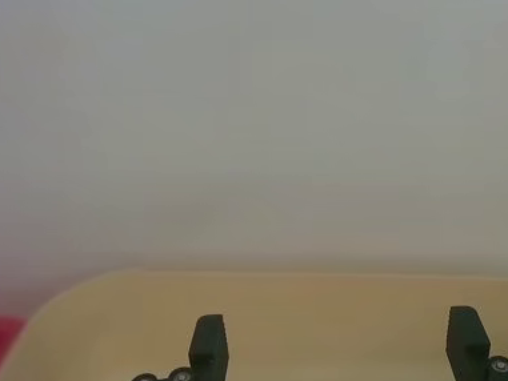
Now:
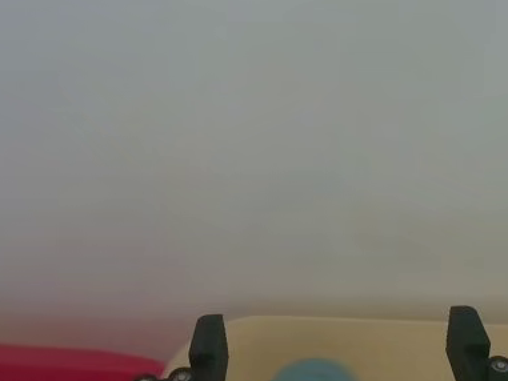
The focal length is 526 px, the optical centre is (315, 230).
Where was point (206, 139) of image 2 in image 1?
[78, 70]
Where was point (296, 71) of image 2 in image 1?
[180, 0]
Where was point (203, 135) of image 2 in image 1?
[76, 66]
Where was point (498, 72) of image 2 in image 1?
[376, 19]
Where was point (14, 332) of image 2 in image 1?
out of view
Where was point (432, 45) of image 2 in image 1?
out of view
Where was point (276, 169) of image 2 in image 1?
[156, 110]
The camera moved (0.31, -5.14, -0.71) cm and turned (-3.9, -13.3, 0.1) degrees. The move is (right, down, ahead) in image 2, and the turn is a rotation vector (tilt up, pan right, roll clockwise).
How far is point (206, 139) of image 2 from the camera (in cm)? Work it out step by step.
Same point in image 1: (78, 70)
Lens distortion: small
With the camera's turn undone = (78, 70) rotated by (3.9, 13.3, -0.1) degrees = (209, 43)
Shift in y = 43 - 139 = -96 px
Pixels from centre = 43 - 230 = -187 px
Depth = (focal length * move down - pixels from centre * move ahead) / shift = (526 * (-5.14) - (-187) * (-0.71)) / (-96) = (-2703.64 - 132.77) / (-96) = -2836.41 / (-96) = 29.5 cm
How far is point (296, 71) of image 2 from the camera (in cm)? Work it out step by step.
Same point in image 1: (180, 0)
Lens distortion: small
With the camera's turn undone = (180, 0) rotated by (3.9, 13.3, -0.1) degrees = (302, -36)
Shift in y = -36 - 71 = -107 px
Pixels from centre = -36 - 230 = -266 px
Depth = (focal length * move down - pixels from centre * move ahead) / shift = (526 * (-5.14) - (-266) * (-0.71)) / (-107) = (-2703.64 - 188.86) / (-107) = -2892.5 / (-107) = 27.0 cm
